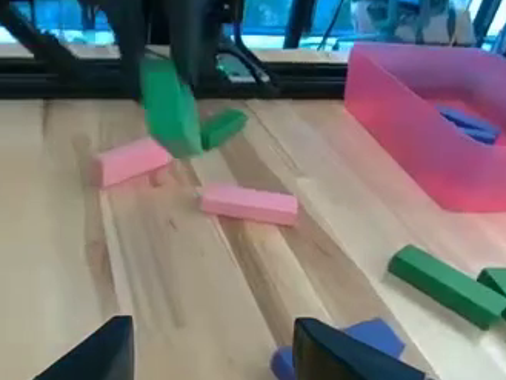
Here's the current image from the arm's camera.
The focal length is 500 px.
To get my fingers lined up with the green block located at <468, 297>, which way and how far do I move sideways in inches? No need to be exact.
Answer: right 7
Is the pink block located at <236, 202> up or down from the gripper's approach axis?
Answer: down
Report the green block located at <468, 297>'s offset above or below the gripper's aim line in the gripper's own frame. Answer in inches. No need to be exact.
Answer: down 3
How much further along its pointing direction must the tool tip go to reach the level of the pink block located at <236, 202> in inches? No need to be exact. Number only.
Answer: 11
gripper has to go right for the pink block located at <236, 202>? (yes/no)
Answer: Yes.
